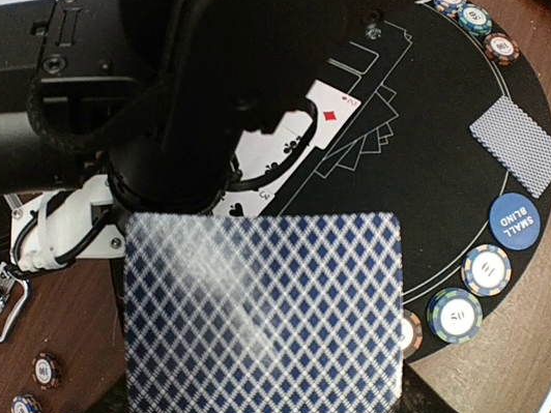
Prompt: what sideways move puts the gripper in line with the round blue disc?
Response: right 20.0 centimeters

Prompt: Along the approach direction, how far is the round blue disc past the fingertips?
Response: 13.8 centimeters

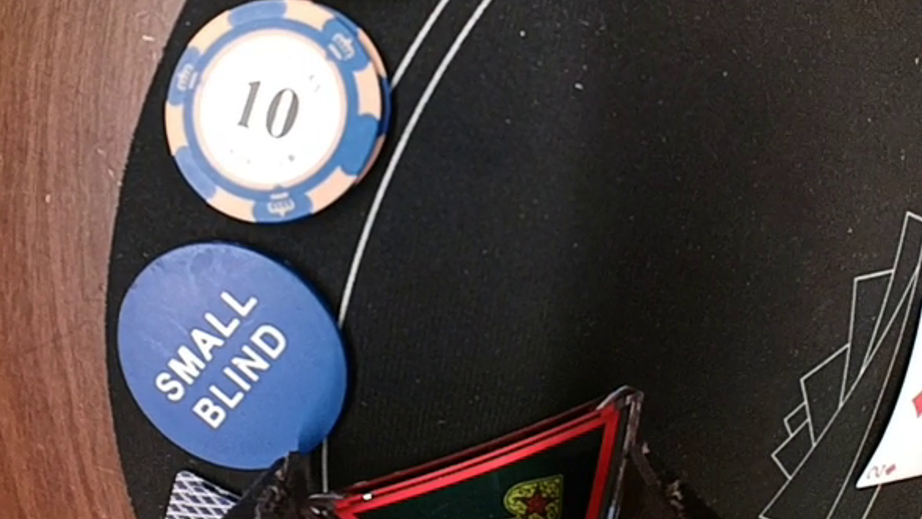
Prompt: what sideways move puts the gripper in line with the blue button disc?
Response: left 4.5 centimeters

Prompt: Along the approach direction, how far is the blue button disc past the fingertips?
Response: 1.0 centimeters

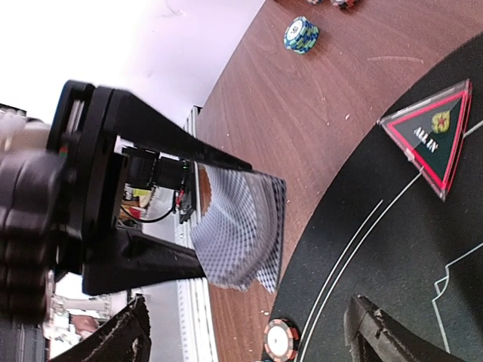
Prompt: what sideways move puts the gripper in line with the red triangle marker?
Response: right 10.6 centimeters

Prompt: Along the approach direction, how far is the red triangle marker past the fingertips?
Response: 6.4 centimeters

